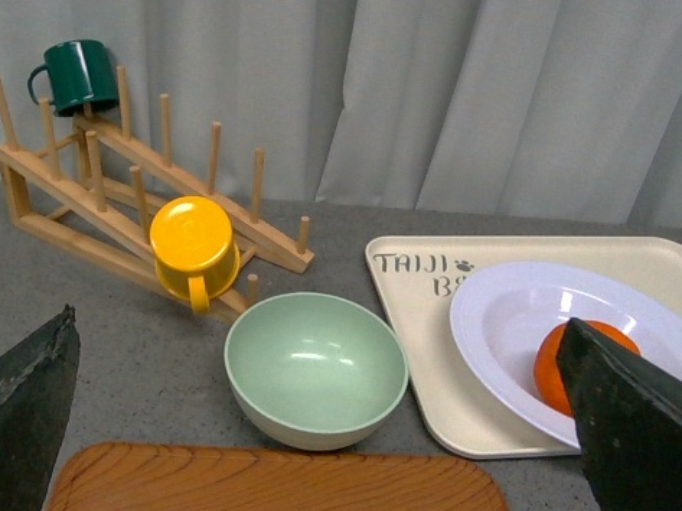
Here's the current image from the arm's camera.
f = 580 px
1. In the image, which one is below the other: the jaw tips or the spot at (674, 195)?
the jaw tips
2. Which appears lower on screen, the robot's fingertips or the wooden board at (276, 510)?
the wooden board at (276, 510)
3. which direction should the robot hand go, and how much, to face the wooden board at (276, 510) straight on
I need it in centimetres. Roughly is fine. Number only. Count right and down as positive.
[0, 27]
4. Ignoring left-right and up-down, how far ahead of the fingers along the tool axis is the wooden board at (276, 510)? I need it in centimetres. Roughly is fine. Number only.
15
